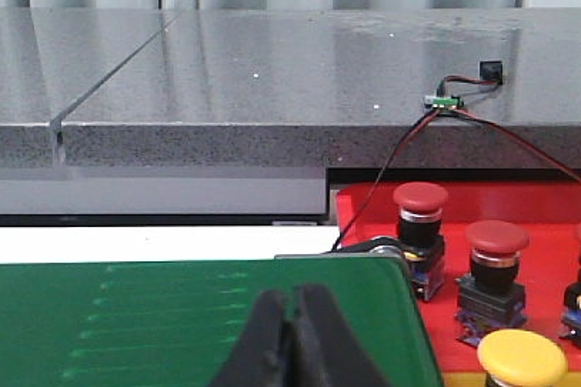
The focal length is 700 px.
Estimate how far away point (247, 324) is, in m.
0.100
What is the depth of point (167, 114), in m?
0.595
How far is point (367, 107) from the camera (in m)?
0.616
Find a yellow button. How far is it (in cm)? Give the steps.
Location: (520, 359)
Edges: (478, 359), (566, 359)
Apparent size = 566 - 478 = 88 px
True size ≈ 3.7 cm
Distance from the camera = focal length · true size / apparent size = 700 · 3.7 / 88 = 29.4 cm
